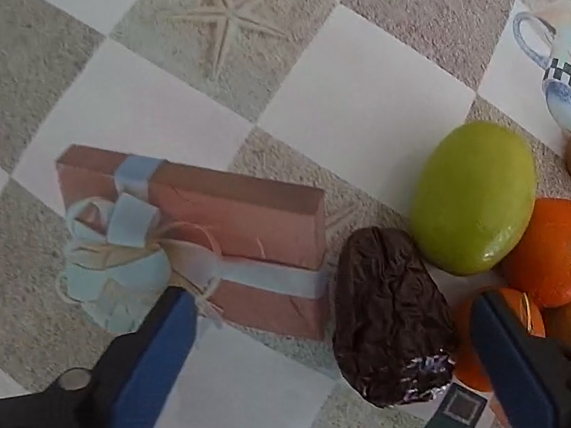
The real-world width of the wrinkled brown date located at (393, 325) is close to 0.033 metres.
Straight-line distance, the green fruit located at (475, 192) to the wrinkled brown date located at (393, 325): 0.044 metres.
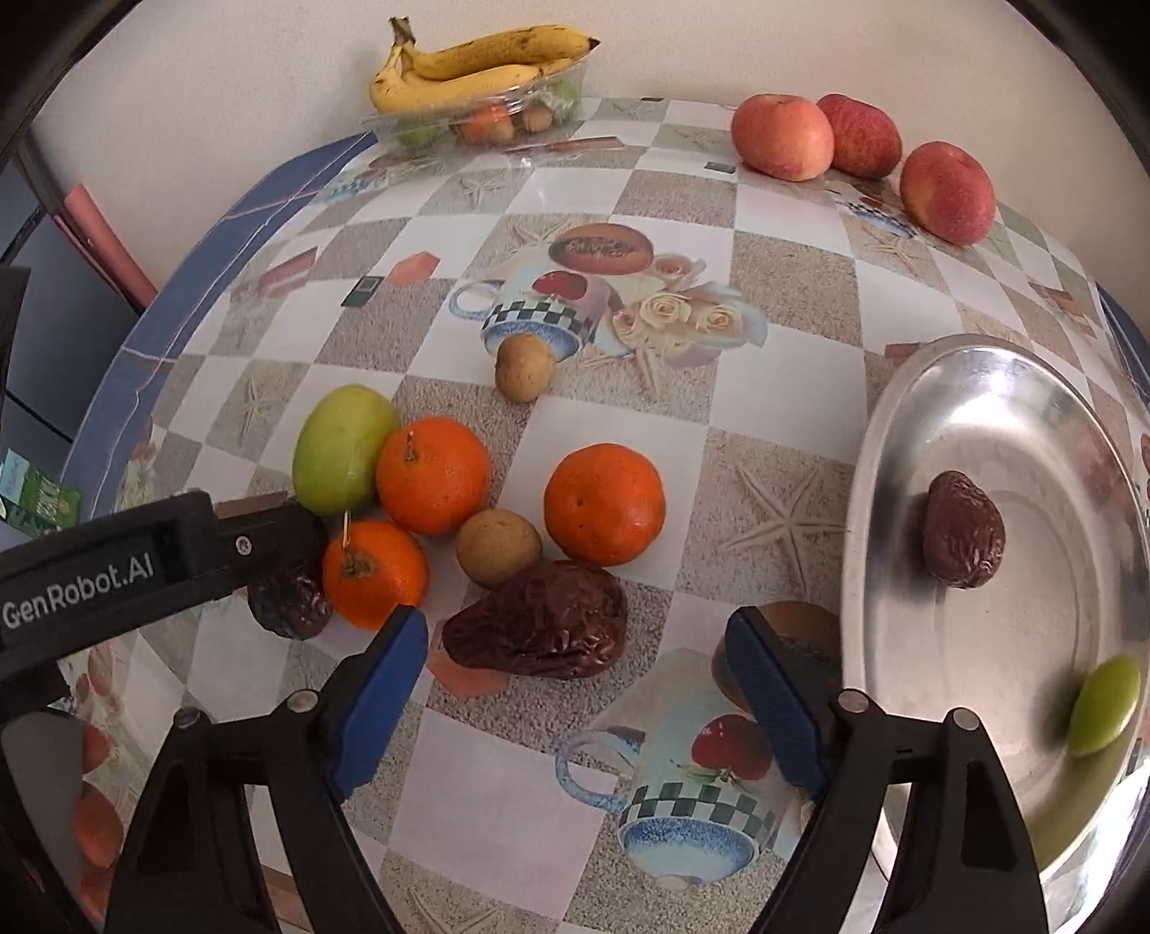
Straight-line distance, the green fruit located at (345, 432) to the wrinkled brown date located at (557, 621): 0.095 metres.
